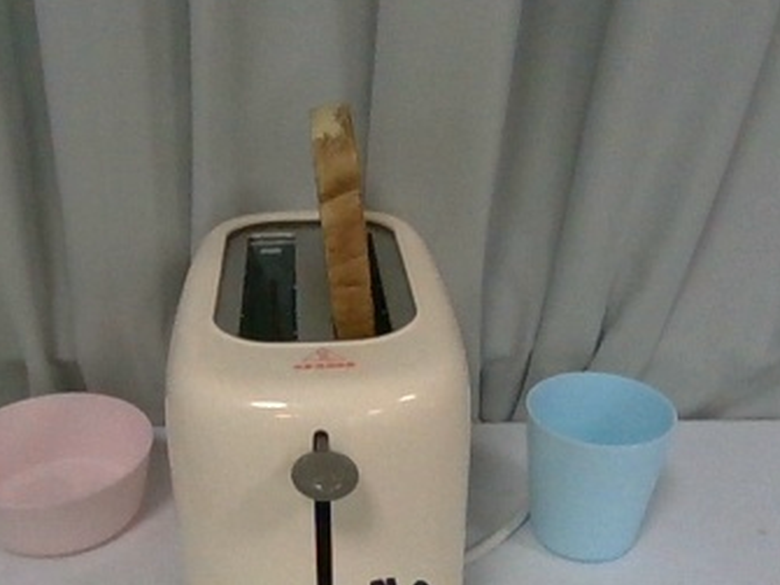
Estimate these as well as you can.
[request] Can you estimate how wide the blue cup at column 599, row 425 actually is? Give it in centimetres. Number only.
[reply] 6.5
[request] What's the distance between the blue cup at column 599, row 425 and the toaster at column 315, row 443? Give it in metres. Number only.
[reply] 0.233
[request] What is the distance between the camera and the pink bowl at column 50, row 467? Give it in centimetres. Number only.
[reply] 57.6
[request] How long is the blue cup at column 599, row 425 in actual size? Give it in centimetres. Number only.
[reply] 10.1
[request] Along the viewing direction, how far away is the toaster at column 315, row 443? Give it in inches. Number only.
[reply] 13.6
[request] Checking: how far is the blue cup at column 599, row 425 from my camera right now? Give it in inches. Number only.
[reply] 20.2
